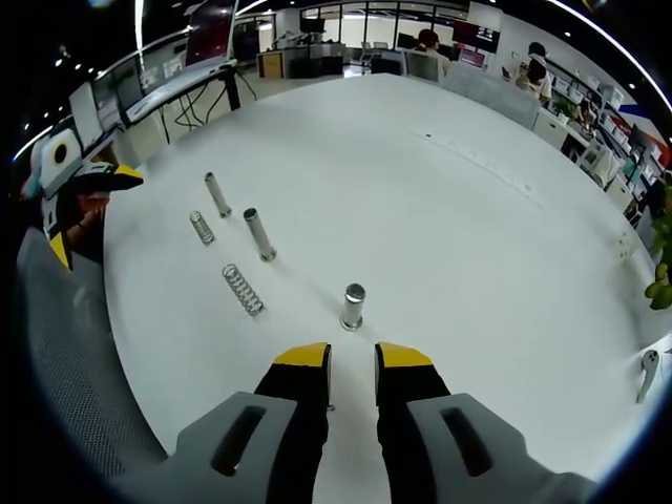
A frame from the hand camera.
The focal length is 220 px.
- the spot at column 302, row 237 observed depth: 22 centimetres
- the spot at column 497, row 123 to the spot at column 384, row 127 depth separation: 14 centimetres
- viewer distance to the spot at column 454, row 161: 32 centimetres
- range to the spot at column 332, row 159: 31 centimetres
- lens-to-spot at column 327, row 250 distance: 21 centimetres
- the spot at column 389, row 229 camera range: 23 centimetres
